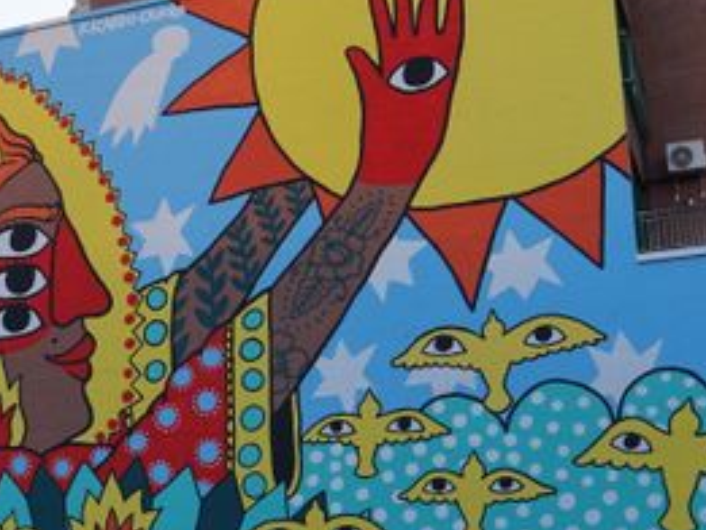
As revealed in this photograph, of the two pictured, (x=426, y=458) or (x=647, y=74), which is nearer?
(x=426, y=458)

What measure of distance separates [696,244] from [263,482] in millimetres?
8627

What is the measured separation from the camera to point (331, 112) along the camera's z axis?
24.8 metres

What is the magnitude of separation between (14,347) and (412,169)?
8.33 m

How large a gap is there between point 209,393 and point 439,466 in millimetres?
4449

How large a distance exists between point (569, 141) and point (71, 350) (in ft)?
32.3

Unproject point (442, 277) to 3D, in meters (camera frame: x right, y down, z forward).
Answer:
(1.52, 0.23, 23.31)

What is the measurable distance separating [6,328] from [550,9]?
1171 centimetres

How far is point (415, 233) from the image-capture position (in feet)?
77.7

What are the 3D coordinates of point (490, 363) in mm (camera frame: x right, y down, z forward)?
(2306, 1674, 22659)

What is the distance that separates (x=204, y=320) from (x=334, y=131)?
13.7ft

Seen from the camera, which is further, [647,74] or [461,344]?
[647,74]

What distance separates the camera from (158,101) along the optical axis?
2620 centimetres

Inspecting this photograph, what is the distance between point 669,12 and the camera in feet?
94.7

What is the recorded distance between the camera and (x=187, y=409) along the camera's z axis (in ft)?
78.3

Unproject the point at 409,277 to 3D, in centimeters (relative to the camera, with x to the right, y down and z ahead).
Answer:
(97, 23, 2345)

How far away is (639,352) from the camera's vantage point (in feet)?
72.6

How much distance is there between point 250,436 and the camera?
23394 millimetres

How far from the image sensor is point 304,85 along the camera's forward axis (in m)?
25.2

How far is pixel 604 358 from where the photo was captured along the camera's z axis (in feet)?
72.9
